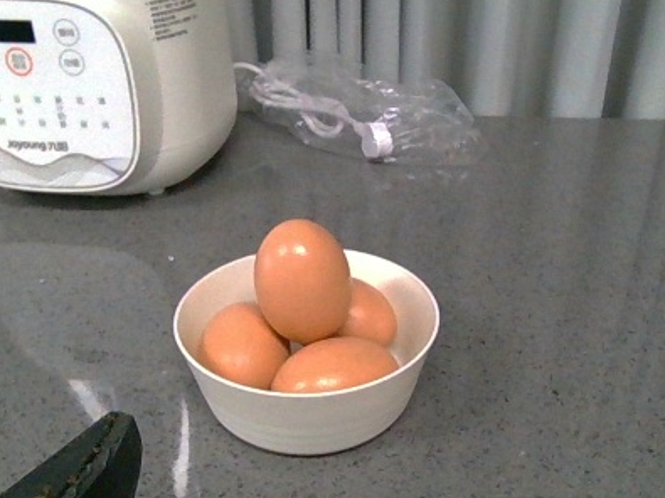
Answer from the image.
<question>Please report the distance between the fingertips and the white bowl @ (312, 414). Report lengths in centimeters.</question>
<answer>16.7 cm</answer>
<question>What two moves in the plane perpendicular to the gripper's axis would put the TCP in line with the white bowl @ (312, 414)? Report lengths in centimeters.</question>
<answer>left: 2.1 cm / down: 10.8 cm</answer>
